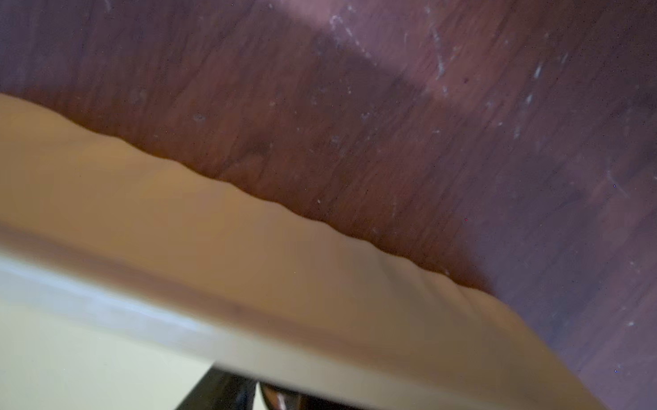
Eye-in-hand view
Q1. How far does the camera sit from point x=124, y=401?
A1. Its depth is about 0.131 metres.

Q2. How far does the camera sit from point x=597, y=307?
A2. Its depth is about 0.126 metres.

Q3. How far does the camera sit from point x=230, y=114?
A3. Its depth is about 0.091 metres.

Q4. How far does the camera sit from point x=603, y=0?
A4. Its depth is about 0.080 metres.

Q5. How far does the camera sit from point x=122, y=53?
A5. Its depth is about 0.084 metres.

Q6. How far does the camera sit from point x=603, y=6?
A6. Its depth is about 0.080 metres.

